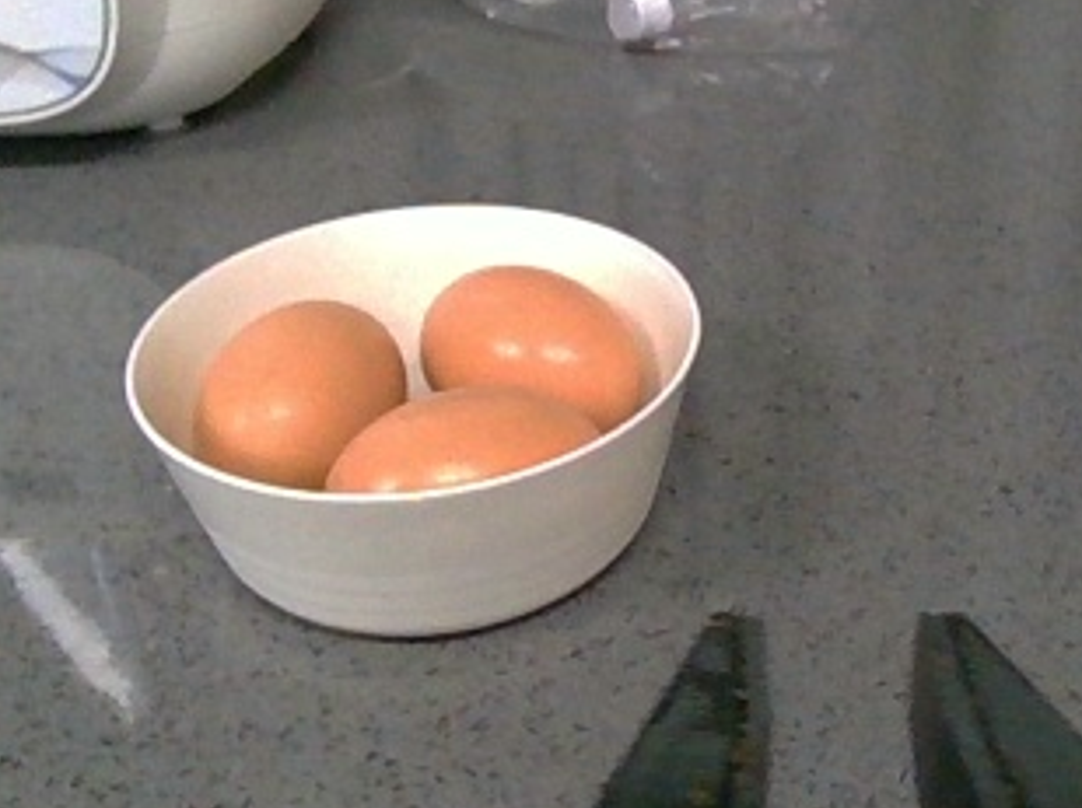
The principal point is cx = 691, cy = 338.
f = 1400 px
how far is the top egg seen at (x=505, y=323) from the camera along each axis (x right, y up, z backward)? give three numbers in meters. -0.040, 0.003, -0.303
